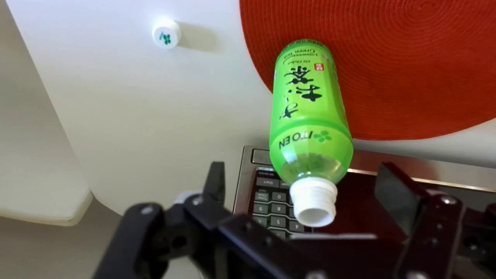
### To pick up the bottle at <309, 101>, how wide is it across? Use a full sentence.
To grasp the bottle at <309, 101>, the gripper must open about 63mm.

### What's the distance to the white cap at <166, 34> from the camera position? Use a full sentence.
The white cap at <166, 34> appears at a camera distance of 325mm.

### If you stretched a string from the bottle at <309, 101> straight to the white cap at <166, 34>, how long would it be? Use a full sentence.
Between the bottle at <309, 101> and the white cap at <166, 34>, the distance is 193mm.

